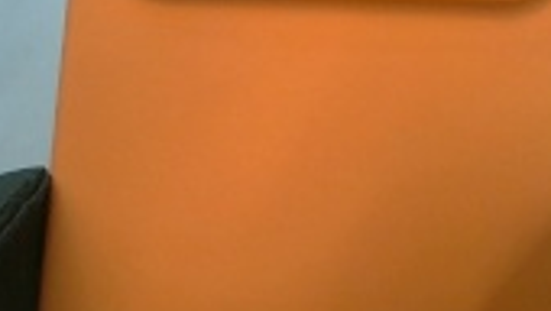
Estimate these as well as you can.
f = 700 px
Give me the direct distance from the spot at pixel (461, 186) to the spot near (325, 215). Tell me briefly.

Roughly 1.6 centimetres in a straight line.

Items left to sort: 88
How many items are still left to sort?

88 items

How far away does the spot near (325, 215) sit from the point where this was shot? Tell me briefly.

It's about 8.2 centimetres away.

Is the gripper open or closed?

Can't tell from this view

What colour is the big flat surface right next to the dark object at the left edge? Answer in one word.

Orange

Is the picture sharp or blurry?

The picture is somewhat blurry and lacks fine detail.

